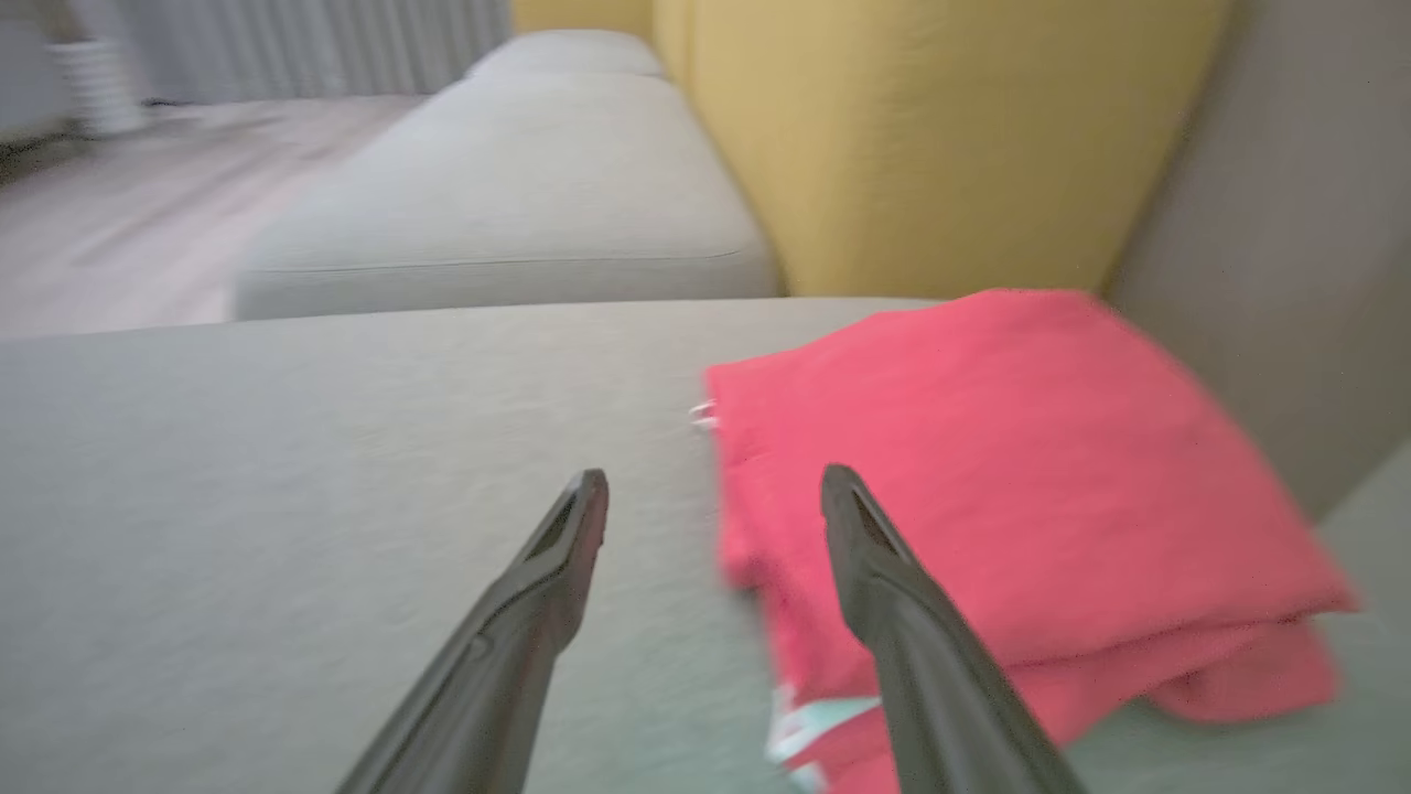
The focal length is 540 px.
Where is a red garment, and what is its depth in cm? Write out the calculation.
Position in the image: (1014, 485)
Edge pixels: (976, 293), (1070, 741)
Apparent size = sqrt((1070 - 976)^2 + (741 - 293)^2) = 458 px
Actual size ≈ 16.2 cm
Depth = focal length * actual size / apparent size = 540 * 16.2 / 458 = 19.1 cm
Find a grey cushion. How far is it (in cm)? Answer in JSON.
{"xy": [332, 464], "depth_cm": 22.4}
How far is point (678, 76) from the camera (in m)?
1.410
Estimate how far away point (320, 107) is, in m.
2.651
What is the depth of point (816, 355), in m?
0.223
